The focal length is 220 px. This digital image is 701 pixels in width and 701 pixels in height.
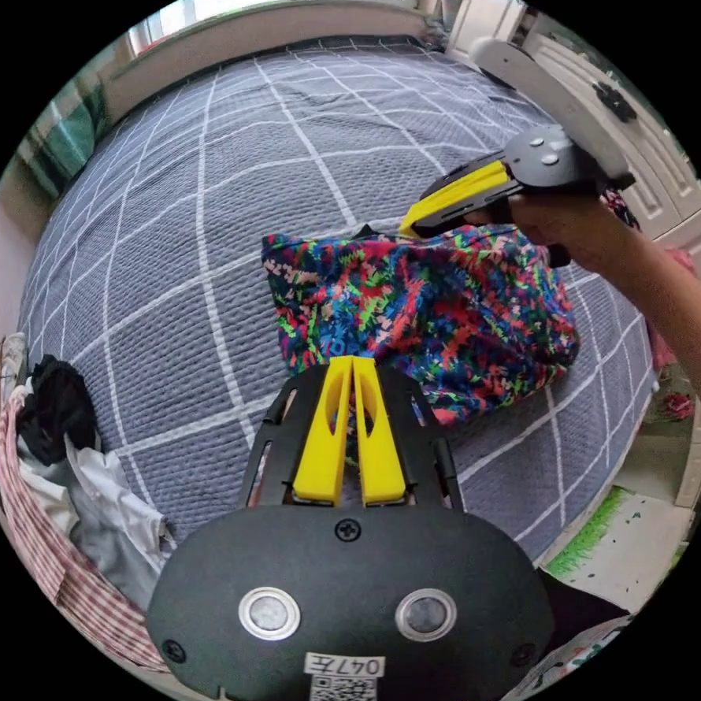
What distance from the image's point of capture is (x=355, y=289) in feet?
0.588

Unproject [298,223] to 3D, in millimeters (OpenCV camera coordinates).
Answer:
(-58, -143, 222)

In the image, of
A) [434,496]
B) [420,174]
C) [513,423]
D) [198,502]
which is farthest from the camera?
[420,174]

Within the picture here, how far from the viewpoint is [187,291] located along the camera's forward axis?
198 millimetres

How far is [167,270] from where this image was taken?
19.9 cm

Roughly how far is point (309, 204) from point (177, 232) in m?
0.173

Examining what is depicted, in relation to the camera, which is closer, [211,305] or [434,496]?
[434,496]

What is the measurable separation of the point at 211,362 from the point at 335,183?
0.259 meters

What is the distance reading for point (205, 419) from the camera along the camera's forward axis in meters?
0.182

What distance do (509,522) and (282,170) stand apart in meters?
0.551

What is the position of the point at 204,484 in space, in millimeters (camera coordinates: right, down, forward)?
(-148, 133, 169)

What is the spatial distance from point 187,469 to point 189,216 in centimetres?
30.2

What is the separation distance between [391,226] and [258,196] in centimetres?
16.7

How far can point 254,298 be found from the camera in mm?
205

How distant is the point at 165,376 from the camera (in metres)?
0.184

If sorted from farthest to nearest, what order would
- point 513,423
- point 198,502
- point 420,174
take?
point 420,174 > point 513,423 > point 198,502

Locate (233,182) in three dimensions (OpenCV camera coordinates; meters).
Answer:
(-0.158, -0.229, 0.225)

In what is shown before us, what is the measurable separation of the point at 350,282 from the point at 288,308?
0.058 m

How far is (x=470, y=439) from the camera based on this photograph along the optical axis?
20.1 centimetres

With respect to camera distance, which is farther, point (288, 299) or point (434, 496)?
point (288, 299)

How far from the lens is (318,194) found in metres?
0.233

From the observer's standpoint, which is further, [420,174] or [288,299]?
[420,174]

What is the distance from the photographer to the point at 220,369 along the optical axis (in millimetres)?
191
